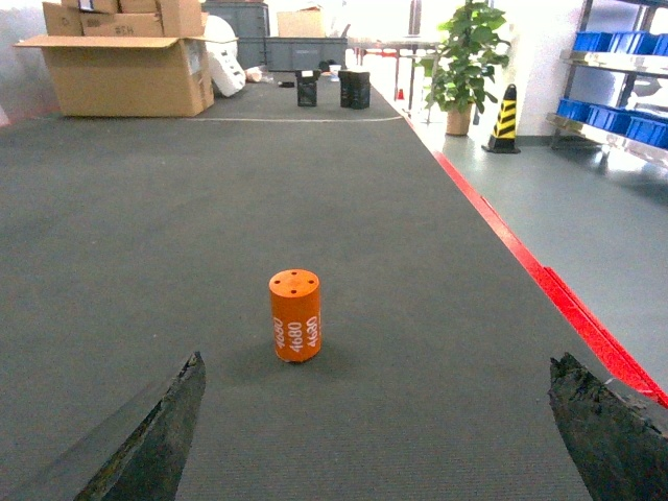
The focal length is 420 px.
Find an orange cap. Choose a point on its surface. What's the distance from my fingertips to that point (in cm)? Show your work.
Where the fingertips would meet: pixel (376, 354), depth ≈ 10.1 cm
Orange cap: pixel (295, 315), depth ≈ 36.6 cm
Ahead = object depth - fingertip depth = 36.6 - 10.1 = 26.5 cm
Right of the fingertips ≈ -4.7 cm
Down from the fingertips ≈ 2.6 cm
Total distance = √(ahead² + right² + down²) = √(26.5² + (-4.7)² + 2.6²) = 27.0 cm
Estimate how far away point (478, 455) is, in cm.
30.9
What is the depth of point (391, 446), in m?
0.316
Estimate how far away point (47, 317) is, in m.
0.455
